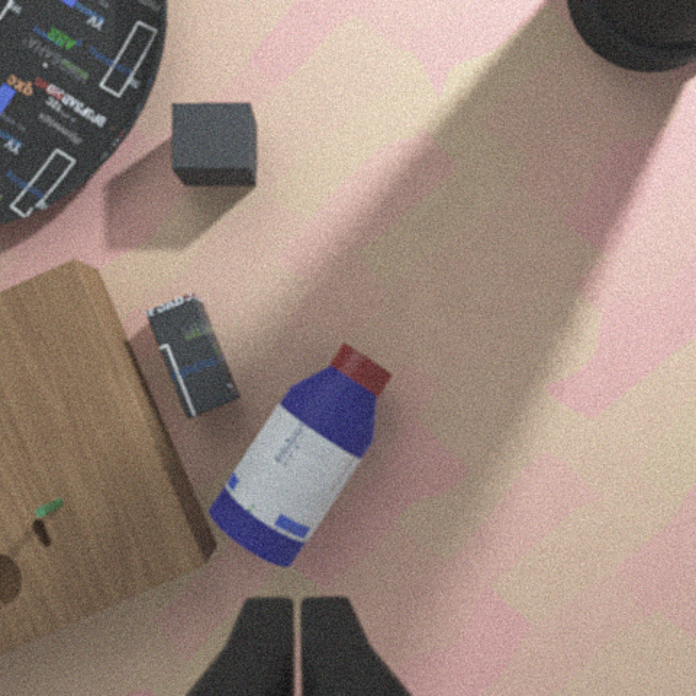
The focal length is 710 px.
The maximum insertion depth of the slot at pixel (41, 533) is 11 mm.
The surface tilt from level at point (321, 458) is 16 deg.
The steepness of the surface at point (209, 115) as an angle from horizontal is 0 deg.
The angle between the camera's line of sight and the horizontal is 88 deg.
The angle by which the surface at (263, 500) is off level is 12 deg.
